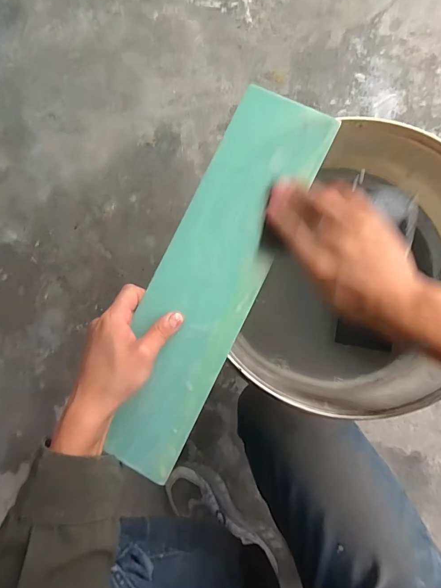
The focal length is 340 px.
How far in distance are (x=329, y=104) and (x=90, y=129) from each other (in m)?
0.536

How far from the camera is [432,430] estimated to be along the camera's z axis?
646mm

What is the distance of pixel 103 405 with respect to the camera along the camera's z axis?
0.283 m

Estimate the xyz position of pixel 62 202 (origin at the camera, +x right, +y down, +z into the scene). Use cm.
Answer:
(-36.0, -21.0, 75.3)

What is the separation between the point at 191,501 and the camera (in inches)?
25.37

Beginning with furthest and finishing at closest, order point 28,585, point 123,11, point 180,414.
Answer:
1. point 123,11
2. point 180,414
3. point 28,585

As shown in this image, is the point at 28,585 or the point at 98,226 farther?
the point at 98,226

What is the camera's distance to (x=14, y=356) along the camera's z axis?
759 millimetres

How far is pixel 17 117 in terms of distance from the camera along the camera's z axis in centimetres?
79.0

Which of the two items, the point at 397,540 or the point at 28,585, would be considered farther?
the point at 397,540

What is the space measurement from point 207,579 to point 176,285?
41.6 centimetres

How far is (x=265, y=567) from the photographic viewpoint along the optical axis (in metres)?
0.558

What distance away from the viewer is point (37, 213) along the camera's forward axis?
0.753 m

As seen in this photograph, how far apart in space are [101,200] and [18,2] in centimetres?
53.9

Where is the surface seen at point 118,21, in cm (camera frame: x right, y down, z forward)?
(-23.9, -64.0, 76.1)

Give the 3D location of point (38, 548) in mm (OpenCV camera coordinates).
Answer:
(-130, 181, 244)

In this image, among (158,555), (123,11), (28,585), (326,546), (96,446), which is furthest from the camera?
(123,11)

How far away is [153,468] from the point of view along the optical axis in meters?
0.329

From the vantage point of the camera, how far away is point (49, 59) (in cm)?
76.4

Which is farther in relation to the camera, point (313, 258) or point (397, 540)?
point (397, 540)

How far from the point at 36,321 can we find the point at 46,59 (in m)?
0.618

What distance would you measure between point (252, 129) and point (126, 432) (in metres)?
0.328

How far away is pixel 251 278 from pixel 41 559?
0.909 ft
